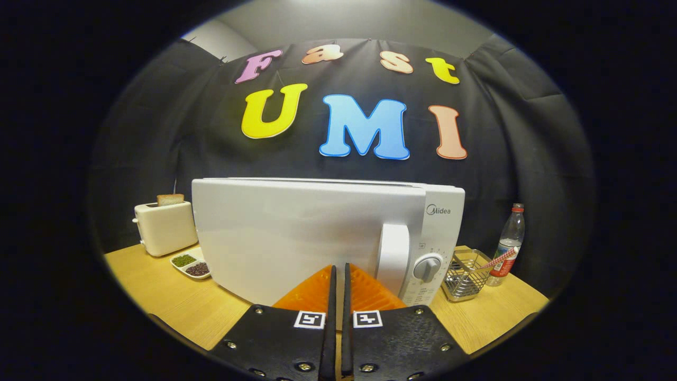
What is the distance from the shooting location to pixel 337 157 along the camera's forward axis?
0.618 meters

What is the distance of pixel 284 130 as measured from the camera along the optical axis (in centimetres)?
62.5

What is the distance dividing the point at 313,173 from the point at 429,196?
512mm

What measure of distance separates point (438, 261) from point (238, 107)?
982 millimetres

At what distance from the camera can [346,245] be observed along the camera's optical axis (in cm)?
13.9

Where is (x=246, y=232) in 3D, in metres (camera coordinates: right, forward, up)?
(-0.105, 0.162, -0.043)

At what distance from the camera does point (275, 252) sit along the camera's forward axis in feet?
0.511

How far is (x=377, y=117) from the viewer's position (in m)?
0.605

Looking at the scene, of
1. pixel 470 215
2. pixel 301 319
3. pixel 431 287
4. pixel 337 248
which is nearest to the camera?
pixel 301 319

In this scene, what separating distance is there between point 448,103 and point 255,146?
0.905 meters

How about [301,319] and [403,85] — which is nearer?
[301,319]

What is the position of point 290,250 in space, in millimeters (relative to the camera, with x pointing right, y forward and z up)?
(-51, 151, -57)

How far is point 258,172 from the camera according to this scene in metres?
0.637

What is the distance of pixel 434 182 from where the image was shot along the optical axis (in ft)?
1.980

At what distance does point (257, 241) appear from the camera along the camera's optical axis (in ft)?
0.524

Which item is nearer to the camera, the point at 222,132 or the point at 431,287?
the point at 431,287

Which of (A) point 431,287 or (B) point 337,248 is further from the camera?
(A) point 431,287

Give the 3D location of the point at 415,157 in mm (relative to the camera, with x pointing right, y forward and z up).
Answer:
(274, 605, 174)

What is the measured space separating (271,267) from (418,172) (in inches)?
23.73

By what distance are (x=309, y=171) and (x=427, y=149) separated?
46.5 cm

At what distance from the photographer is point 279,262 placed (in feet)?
0.515

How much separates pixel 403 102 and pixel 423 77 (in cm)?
27.3

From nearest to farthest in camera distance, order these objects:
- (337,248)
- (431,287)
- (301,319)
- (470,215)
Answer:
1. (301,319)
2. (337,248)
3. (431,287)
4. (470,215)
